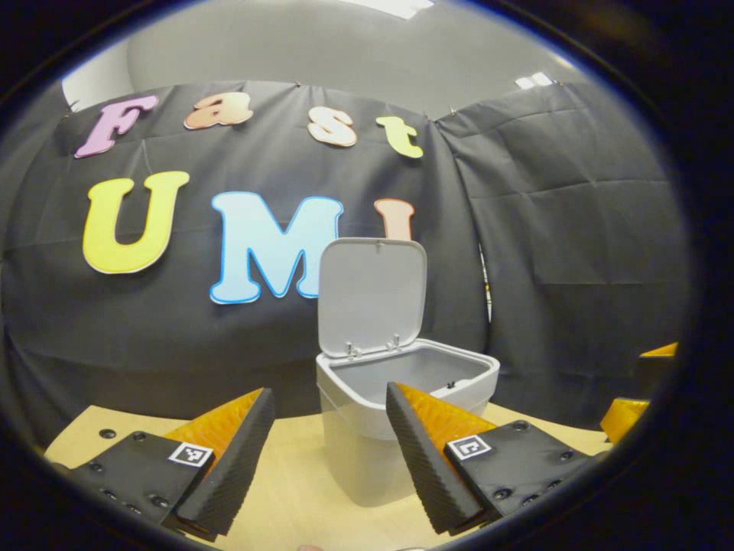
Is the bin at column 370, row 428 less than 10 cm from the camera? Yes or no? no
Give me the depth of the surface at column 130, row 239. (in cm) 40.9
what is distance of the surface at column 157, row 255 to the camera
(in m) 0.448
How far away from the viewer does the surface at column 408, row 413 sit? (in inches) 3.9
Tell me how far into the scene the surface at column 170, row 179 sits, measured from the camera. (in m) 0.461
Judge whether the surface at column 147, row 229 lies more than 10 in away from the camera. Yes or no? yes
